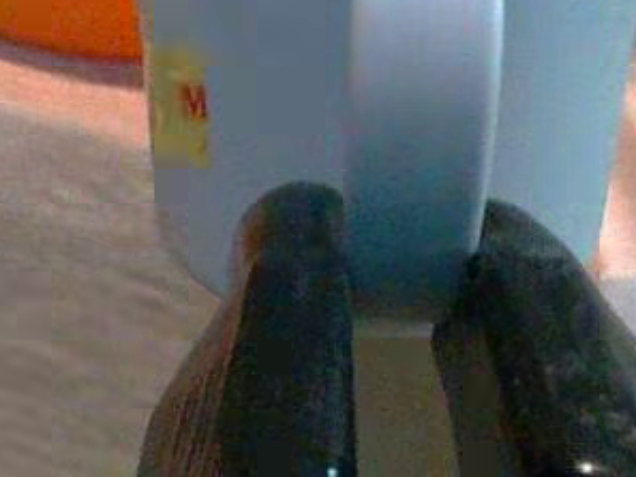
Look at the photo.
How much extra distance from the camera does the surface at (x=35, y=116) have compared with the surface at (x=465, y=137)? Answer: 17cm
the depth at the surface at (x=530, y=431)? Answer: 6cm
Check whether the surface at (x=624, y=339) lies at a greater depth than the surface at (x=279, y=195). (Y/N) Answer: N
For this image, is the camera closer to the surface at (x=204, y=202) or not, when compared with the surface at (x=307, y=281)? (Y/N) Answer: N
